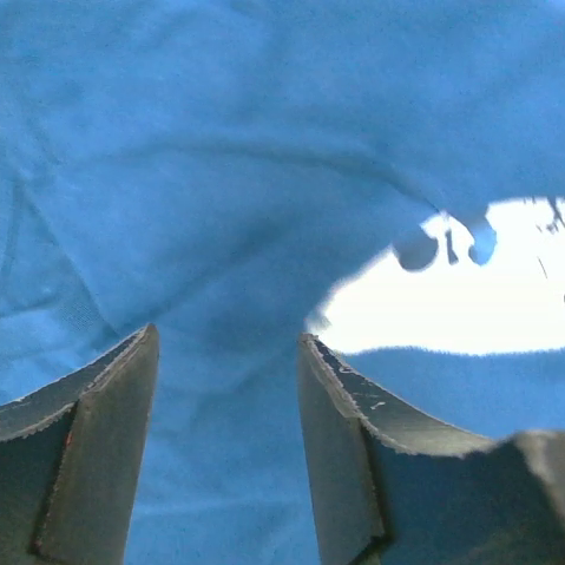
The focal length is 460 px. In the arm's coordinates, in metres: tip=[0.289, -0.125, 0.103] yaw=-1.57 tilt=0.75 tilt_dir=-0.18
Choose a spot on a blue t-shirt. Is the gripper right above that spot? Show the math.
Blue t-shirt: at (184, 165)
Spot straight below the gripper: (206, 294)
Error right in the picture ≈ -0.010 m
Error up in the picture ≈ 0.064 m
Picture right, in the arm's axes = (cos(yaw), sin(yaw)) = (cos(-1.57), sin(-1.57)) = (0.001, -1.000)
Picture up, in the arm's axes = (-sin(yaw), cos(yaw)) = (1.000, 0.001)
Move = error right * picture right + error up * picture up = -0.010 * (0.001, -1.000) + 0.064 * (1.000, 0.001) = (0.064, 0.010) m
Target = tip + move = (0.289, -0.125) + (0.064, 0.010) = (0.353, -0.115) m
Length of the move = sqrt(0.064^2 + 0.010^2) = 0.065 m
Lined up (within 0.02 m)? 0.065 >= 0.02, so no
